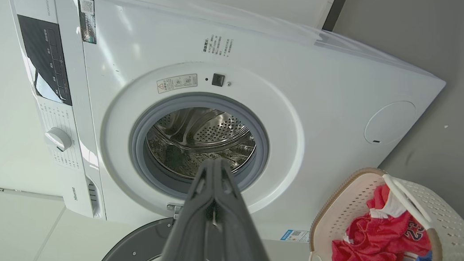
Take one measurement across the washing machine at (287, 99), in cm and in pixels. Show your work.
Physical size ≈ 82.9 cm
Endpoints: (52, 157), (417, 67)
Apparent size = sqrt((417 - 52)^2 + (157 - 67)^2) = 376 px
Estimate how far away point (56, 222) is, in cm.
126.8
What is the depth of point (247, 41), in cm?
37.0
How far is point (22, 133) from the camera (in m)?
1.112
